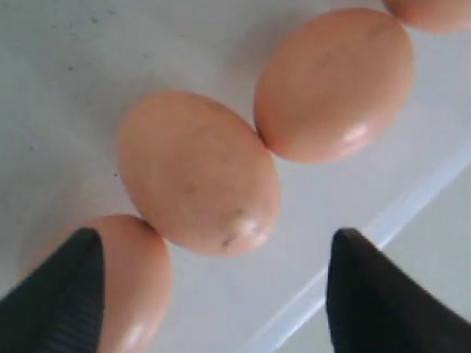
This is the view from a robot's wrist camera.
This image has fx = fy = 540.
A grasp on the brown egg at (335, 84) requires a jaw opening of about 0.056 m.
